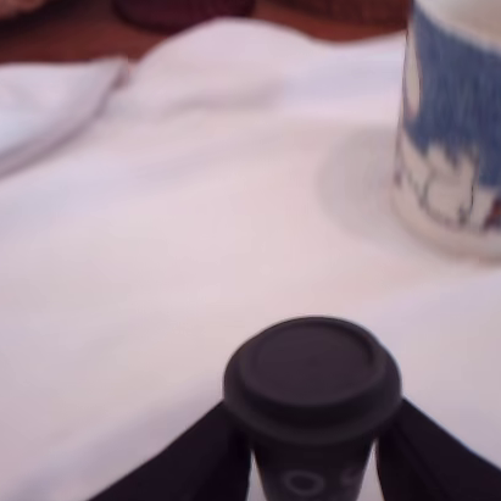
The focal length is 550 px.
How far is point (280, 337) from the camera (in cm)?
10.2
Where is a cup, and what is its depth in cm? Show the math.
Position in the image: (312, 388)
Endpoints: (252, 449), (400, 384)
Size in the image = sqrt((400 - 252)**2 + (449 - 384)**2) = 162 px
True size ~ 2.8 cm
Distance from the camera = focal length * true size / size in the image = 550 * 2.8 / 162 = 9.5 cm
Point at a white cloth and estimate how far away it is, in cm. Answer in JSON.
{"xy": [79, 296], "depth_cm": 17.6}
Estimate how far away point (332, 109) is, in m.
0.26
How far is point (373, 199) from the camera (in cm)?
21.6
